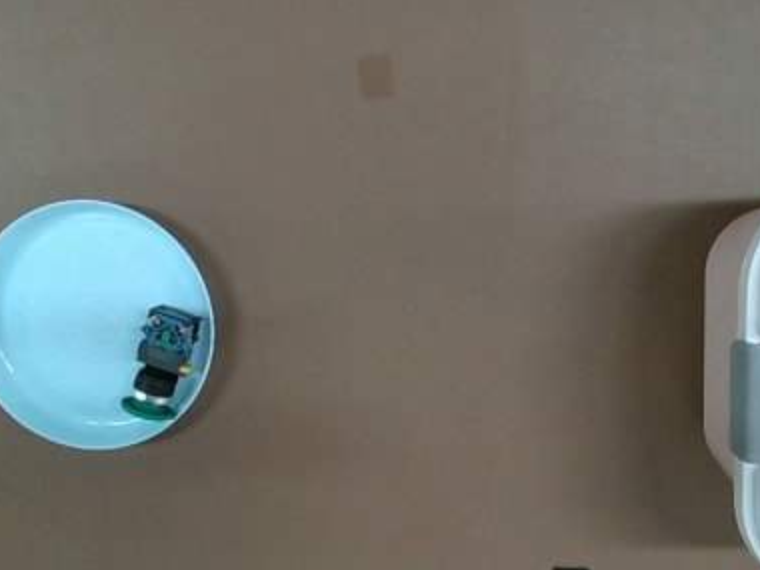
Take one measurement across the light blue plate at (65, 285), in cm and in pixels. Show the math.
Real span ≈ 18.4 cm
Opposite edges: (90, 201), (90, 449)
Apparent span = 449 - 201 = 248 px
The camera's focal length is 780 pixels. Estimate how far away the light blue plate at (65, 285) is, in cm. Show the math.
Distance from the camera = focal length × real span / apparent span = 780 × 18.4 / 248 = 57.9 cm
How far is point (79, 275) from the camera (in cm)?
57.5
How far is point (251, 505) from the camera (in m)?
0.593
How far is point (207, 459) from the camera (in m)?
0.590
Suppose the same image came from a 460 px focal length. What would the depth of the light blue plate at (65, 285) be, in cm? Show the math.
Distance from the camera = focal length × real span / apparent span = 460 × 18.4 / 248 = 34.1 cm
